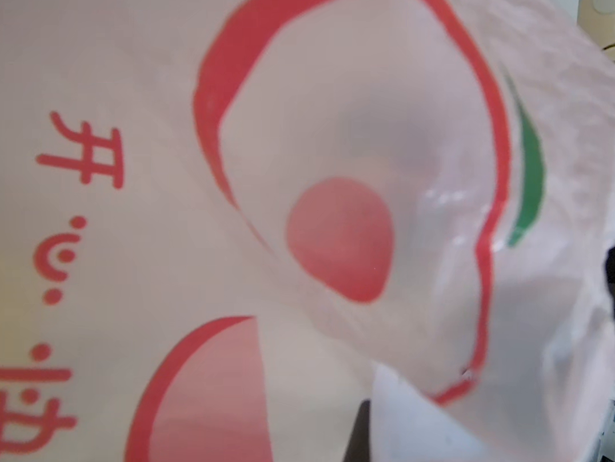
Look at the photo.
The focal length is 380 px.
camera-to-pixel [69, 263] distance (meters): 0.164
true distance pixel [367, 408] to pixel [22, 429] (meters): 0.133
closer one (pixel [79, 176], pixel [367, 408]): pixel [367, 408]
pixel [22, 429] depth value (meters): 0.156
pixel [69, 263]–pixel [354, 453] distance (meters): 0.134
